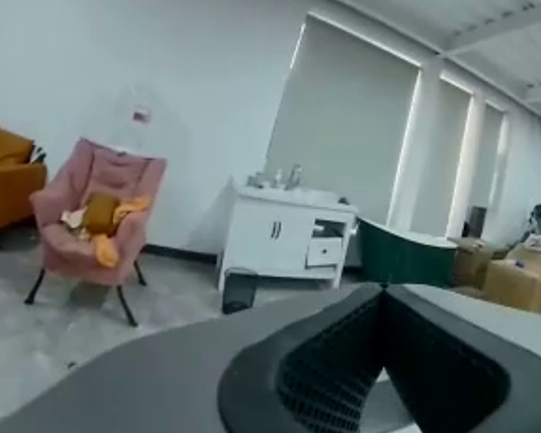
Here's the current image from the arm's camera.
> Which one is closer up, pixel column 132, row 177 or pixel column 163, row 179?
pixel column 132, row 177
> Which one is closer up, pixel column 521, row 121 or pixel column 291, row 117?
pixel column 291, row 117
> Which one is closer up, pixel column 253, row 104 or pixel column 144, row 168?
pixel column 144, row 168
> I want to know how far pixel column 225, row 144 is from the camera. (in m)
about 2.57 m
> If you measured straight from pixel column 132, row 177 to pixel column 521, row 121 with a ruler, what would you get (m)?
about 5.09 m
> what's the real distance pixel column 291, row 117 to pixel column 144, row 168
(in m)
about 1.36 m
> Compute the norm of the vector from pixel column 253, row 104 to pixel column 163, row 179. (in m)
about 1.02 m
